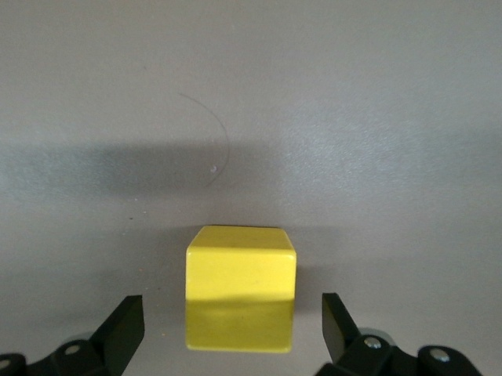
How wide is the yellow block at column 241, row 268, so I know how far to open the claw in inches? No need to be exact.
2 inches

